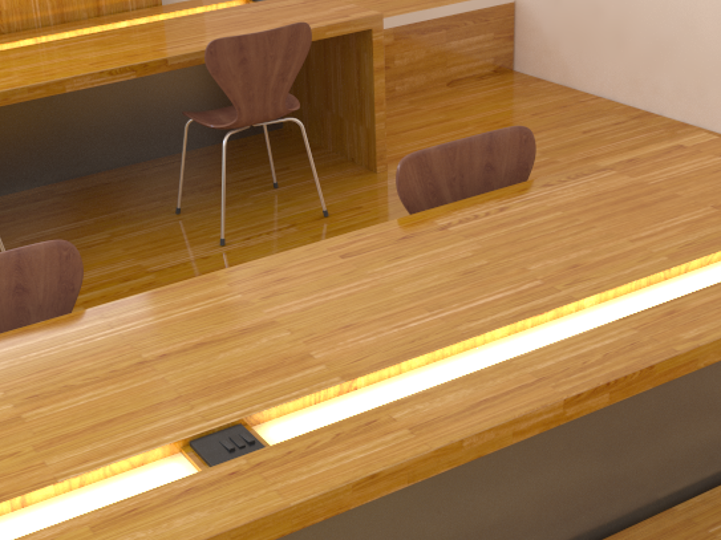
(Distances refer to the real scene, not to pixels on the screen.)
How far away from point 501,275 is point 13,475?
3.29ft

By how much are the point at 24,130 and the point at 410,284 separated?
2.66 m

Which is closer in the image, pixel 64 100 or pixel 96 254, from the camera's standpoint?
pixel 96 254

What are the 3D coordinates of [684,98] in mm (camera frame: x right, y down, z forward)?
(1299, -689, 4889)

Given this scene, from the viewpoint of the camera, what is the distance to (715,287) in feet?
7.16

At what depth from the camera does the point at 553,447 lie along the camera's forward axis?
1.90 meters

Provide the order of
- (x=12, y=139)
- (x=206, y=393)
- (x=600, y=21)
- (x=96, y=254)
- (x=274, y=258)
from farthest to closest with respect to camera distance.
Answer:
(x=600, y=21)
(x=12, y=139)
(x=96, y=254)
(x=274, y=258)
(x=206, y=393)

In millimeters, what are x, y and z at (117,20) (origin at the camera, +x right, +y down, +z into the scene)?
(-919, -945, 4416)

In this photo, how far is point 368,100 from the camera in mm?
4443

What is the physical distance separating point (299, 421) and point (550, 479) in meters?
0.42

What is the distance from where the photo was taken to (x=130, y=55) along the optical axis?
3930 mm

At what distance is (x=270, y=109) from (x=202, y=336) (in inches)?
76.9

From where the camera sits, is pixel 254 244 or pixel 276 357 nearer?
pixel 276 357

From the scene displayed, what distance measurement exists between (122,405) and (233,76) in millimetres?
2081

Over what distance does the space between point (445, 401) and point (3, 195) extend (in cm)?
307

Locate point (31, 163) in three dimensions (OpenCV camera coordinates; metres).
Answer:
(-1.28, -0.41, 4.50)

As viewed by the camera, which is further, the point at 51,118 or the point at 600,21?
the point at 600,21

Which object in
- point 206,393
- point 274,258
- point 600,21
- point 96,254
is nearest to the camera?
point 206,393

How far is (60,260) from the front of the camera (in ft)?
7.48

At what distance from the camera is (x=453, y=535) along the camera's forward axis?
1842 mm

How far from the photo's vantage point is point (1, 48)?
4181 millimetres

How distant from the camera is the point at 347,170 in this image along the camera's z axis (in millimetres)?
4570

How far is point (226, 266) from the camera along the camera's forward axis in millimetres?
3805
